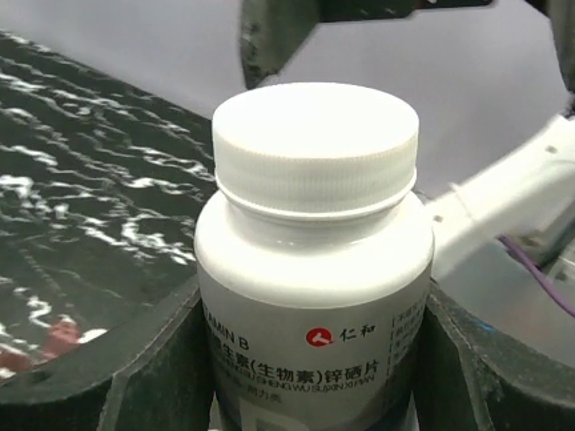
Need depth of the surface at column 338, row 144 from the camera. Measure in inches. 3.4 in
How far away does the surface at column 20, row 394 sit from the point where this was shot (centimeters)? 6.5 cm
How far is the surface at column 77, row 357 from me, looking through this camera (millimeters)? 89 mm
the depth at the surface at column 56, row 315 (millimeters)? 516 mm
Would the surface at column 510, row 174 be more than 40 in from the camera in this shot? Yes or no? no
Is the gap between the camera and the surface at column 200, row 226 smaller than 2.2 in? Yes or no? no
